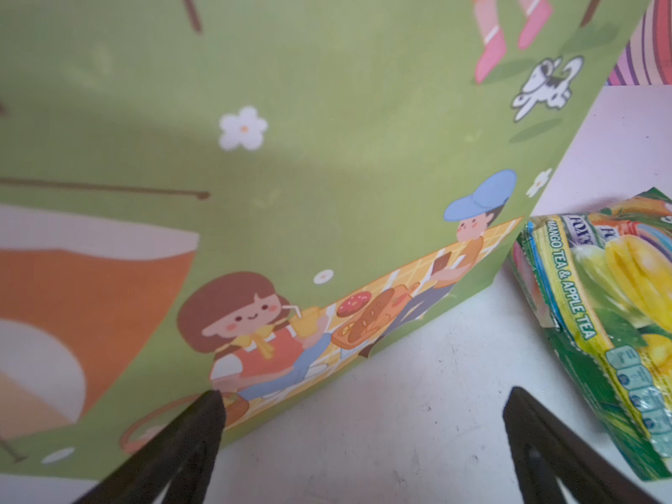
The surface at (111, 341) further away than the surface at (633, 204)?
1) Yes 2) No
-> 2) No
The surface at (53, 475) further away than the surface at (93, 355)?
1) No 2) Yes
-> 2) Yes
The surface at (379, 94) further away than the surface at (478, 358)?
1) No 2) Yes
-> 1) No
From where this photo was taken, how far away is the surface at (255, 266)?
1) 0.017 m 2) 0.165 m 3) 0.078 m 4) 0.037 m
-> 3) 0.078 m
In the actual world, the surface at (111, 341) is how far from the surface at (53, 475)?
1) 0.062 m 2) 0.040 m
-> 1) 0.062 m
